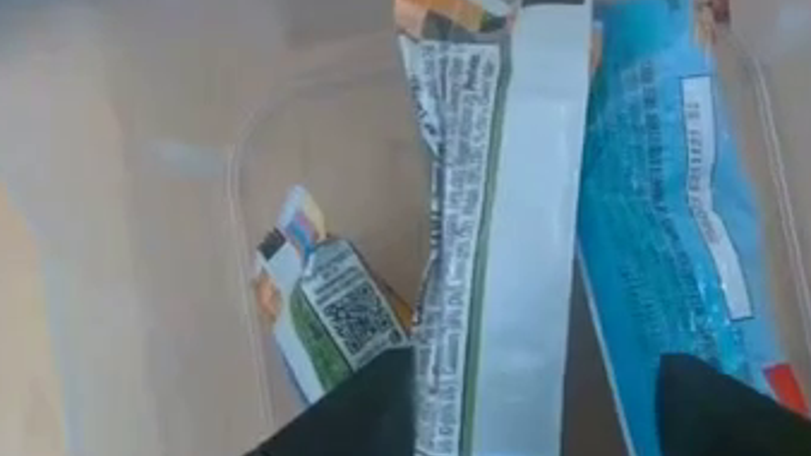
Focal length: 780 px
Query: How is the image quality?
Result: Soft and somewhat blurry
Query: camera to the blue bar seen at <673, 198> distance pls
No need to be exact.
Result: 5in
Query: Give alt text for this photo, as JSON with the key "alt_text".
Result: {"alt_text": "Wrapped snack bars in and above a clear plastic container, with dark gripper fingers at the bottom edge"}
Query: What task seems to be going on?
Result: A gripper seems to be picking up or placing a wrapped bar at a clear container.
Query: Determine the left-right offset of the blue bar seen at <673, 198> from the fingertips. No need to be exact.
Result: 1in to the right
